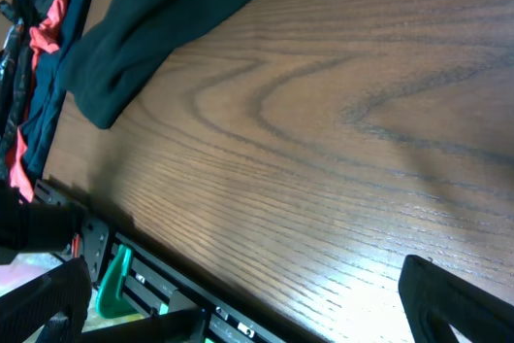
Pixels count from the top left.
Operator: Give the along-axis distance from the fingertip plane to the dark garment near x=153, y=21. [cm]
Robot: Roughly 33.9 cm ahead of the tips.
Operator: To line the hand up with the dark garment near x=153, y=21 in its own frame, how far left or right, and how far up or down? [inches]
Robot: It's 4.3 in left and 2.9 in up.
